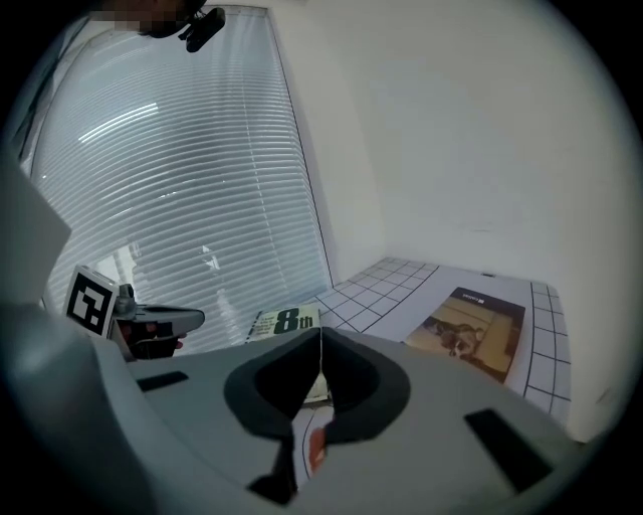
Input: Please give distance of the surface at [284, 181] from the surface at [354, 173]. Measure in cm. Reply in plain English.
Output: The Euclidean distance from the surface at [284, 181] to the surface at [354, 173] measures 25.7 cm.
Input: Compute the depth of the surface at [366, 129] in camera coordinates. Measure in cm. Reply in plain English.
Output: The distance between the lens and the surface at [366, 129] is 50.2 cm.
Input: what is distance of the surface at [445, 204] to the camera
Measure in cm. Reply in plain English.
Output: The distance from the camera to the surface at [445, 204] is 37.8 cm.
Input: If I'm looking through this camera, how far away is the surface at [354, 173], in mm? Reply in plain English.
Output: The surface at [354, 173] is at a depth of 517 mm.
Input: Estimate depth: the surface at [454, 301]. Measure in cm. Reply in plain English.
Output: In this image, the depth of the surface at [454, 301] is roughly 24.3 cm.
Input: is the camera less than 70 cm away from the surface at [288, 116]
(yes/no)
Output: Yes.
